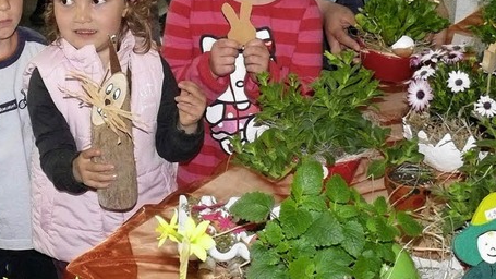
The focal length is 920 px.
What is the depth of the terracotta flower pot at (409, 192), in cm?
168.3
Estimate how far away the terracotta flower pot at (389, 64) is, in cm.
218.9
